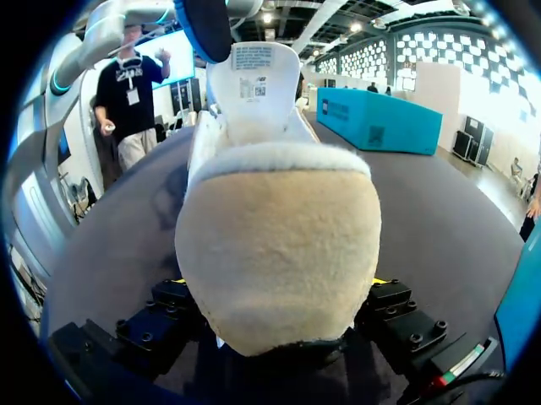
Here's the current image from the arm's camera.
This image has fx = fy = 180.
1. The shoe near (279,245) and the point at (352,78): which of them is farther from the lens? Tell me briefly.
The point at (352,78) is further away.
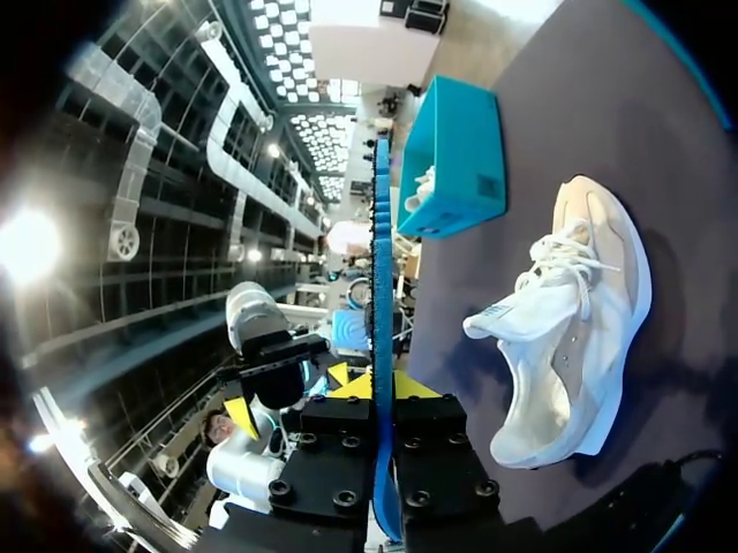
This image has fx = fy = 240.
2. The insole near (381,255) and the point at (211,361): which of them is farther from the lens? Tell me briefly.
The point at (211,361) is further away.
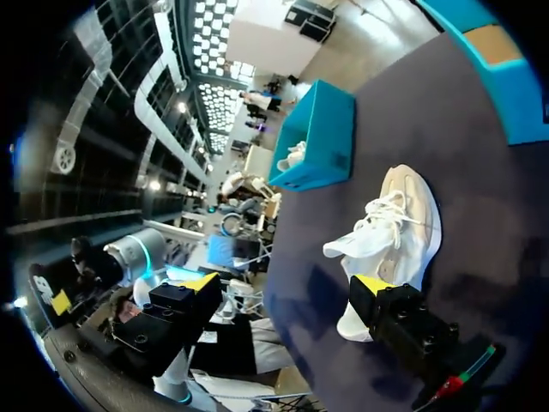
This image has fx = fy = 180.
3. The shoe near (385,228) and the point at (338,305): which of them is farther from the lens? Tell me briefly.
The point at (338,305) is further away.
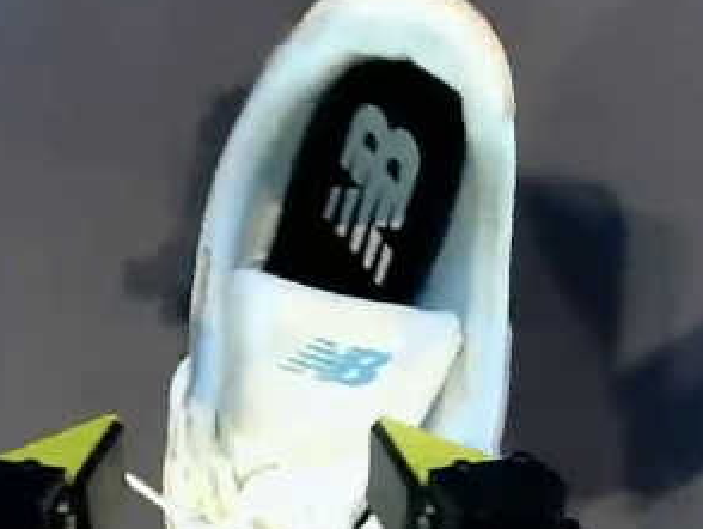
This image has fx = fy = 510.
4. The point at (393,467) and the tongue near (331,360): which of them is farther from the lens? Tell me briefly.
The tongue near (331,360) is further away.
